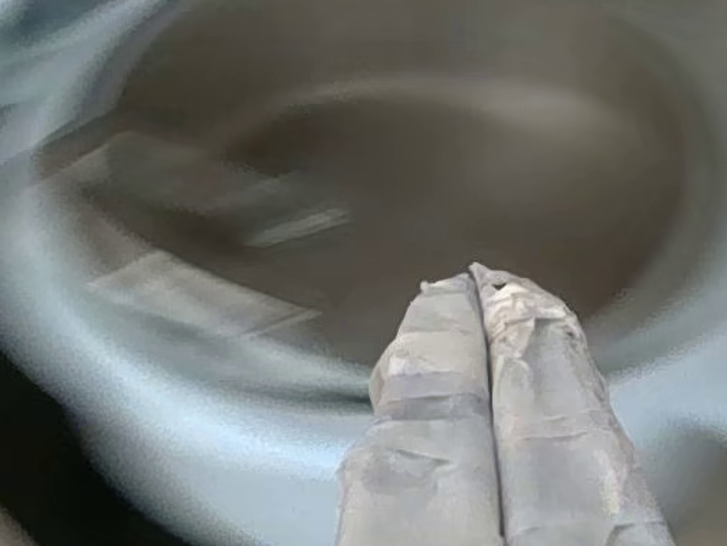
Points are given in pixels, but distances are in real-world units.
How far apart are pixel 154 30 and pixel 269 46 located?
67mm

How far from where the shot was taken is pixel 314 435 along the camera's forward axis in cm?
29.3

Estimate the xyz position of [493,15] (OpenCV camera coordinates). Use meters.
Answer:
(0.070, -0.136, 0.499)

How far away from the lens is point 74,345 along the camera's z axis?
0.33 metres

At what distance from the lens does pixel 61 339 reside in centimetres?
32.9

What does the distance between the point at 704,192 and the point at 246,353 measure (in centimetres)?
21.0

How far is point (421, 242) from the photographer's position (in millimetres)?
487

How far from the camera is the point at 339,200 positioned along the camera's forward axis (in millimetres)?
502

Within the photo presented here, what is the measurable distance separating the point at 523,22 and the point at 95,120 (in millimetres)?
226

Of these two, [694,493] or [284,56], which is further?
[284,56]

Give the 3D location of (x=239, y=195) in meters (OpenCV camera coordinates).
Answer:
(-0.064, -0.040, 0.492)

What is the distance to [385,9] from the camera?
503mm

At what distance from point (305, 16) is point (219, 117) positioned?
0.231 ft

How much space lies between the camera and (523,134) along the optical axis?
1.690ft

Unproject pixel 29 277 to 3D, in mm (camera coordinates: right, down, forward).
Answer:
(-125, 2, 351)

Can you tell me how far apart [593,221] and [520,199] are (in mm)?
44

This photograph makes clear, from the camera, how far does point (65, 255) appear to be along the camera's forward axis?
14.08 inches

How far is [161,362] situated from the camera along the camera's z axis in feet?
1.04

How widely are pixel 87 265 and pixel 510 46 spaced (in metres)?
0.27
